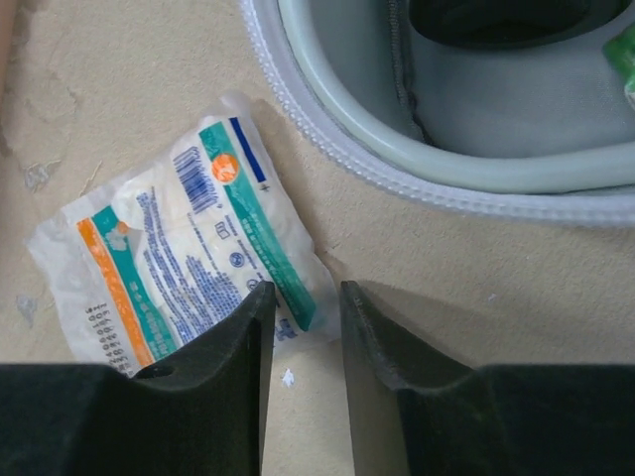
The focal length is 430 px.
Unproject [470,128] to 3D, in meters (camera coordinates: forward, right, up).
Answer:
(0.131, 0.046, 0.033)

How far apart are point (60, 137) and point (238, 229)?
0.371 ft

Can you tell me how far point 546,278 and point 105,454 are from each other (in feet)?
0.422

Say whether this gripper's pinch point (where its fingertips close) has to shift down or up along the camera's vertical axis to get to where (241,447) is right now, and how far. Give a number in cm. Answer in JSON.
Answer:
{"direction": "down", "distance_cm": 1.9}

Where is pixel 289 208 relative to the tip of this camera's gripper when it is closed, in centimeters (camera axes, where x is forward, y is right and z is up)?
(0.0, -0.6, 2.8)

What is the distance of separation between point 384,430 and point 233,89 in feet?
0.449

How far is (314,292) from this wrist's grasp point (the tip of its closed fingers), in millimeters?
3

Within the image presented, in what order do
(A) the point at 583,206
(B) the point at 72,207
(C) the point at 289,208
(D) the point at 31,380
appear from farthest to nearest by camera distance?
(B) the point at 72,207
(C) the point at 289,208
(A) the point at 583,206
(D) the point at 31,380

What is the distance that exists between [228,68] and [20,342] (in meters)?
0.186

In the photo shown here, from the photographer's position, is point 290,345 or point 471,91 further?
point 290,345

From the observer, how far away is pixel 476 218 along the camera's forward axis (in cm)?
13.5

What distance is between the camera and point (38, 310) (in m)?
0.218

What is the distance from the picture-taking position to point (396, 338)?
3.64 inches

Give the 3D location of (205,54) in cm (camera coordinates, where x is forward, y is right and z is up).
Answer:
(16.4, -4.2, 7.0)

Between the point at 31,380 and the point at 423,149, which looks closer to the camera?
the point at 31,380

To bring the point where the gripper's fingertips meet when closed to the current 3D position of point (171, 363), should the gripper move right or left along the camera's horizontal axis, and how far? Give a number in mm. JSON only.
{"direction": "left", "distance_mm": 23}

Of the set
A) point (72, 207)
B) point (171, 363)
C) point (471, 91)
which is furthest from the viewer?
point (72, 207)

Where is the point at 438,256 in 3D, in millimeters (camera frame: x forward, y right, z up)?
(141, 39, -6)

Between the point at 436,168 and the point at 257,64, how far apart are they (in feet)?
0.383

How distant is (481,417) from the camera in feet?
0.114

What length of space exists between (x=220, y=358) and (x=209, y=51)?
127 mm

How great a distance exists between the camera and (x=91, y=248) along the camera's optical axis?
180 millimetres

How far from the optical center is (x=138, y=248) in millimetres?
169

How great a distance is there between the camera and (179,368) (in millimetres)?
75

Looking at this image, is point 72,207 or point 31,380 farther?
point 72,207

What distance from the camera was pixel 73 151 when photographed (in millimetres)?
195

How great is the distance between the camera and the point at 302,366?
164mm
